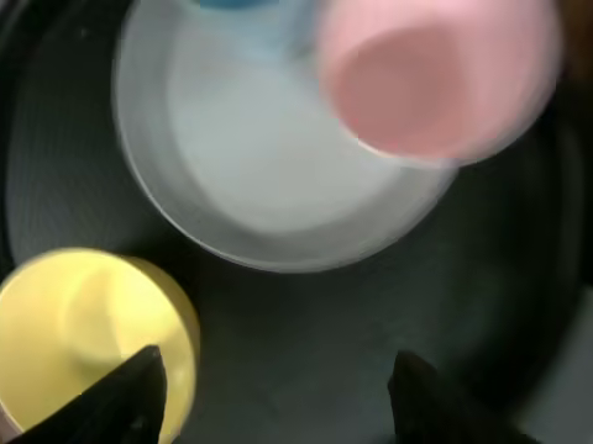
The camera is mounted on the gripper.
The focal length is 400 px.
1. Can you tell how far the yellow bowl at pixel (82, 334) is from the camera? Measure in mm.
249 mm
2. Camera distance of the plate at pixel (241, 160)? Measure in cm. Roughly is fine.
23 cm
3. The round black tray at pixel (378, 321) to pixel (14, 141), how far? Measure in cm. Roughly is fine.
26 cm
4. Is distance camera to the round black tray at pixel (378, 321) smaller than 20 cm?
No
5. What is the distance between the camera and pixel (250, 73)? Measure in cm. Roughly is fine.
23 cm
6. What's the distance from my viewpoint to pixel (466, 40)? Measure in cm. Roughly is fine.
14 cm
